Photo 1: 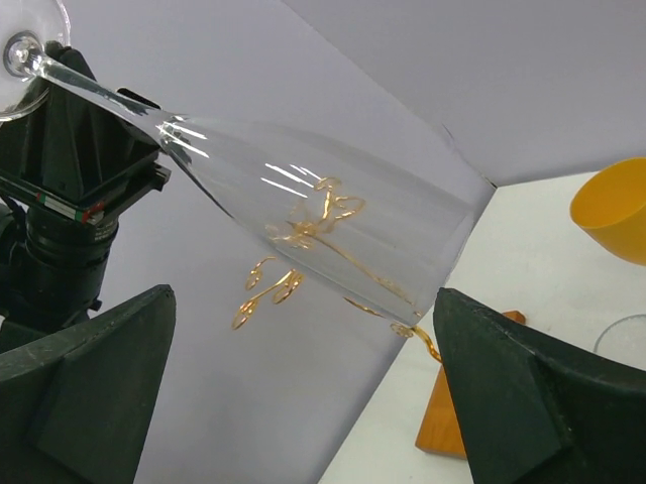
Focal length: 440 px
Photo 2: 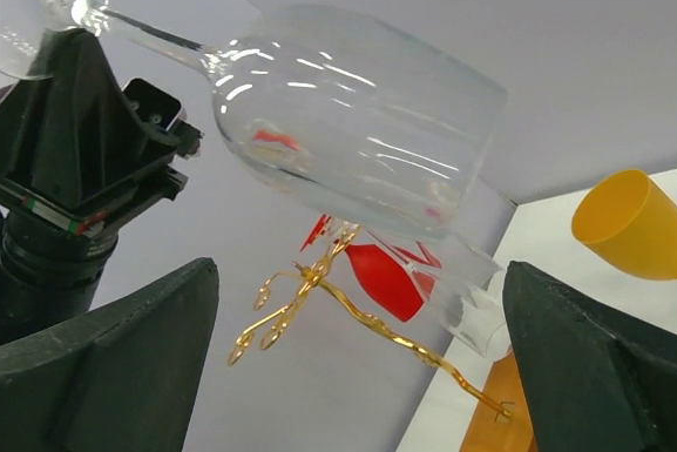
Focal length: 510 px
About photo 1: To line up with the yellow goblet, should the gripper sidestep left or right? Right
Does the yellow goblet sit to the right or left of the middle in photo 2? Right
